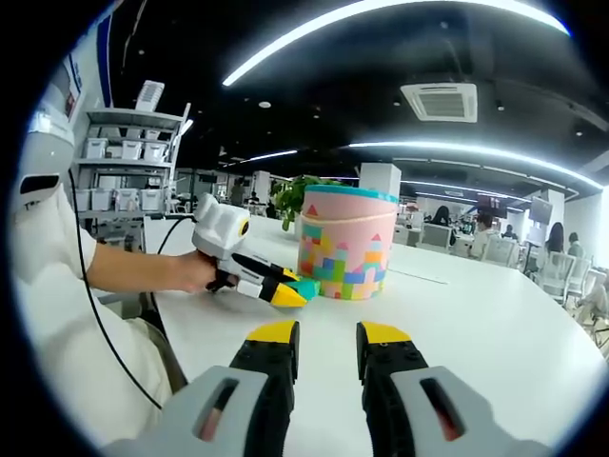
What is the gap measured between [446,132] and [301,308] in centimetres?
391.7

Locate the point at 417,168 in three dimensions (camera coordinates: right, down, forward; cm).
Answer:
(285.3, -183.5, 513.2)

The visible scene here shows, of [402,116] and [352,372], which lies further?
[402,116]

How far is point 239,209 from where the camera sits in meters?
0.26

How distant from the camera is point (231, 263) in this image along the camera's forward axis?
9.98 inches

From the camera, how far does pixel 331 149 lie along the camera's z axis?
4987 mm

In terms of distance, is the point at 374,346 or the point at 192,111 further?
the point at 192,111

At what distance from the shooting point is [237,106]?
300.5cm

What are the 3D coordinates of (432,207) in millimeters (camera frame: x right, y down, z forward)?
(3222, -708, 5024)

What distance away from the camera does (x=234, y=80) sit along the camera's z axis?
1978mm

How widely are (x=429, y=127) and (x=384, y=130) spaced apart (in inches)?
36.62

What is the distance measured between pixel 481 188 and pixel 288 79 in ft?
18.41

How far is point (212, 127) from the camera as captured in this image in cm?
382.8

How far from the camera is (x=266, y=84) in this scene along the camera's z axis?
236.3cm

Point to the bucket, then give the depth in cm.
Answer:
(346, 242), 34.2 cm

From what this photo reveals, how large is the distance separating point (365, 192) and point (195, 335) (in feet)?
1.09

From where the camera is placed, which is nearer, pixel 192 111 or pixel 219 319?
pixel 219 319

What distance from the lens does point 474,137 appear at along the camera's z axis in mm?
2522
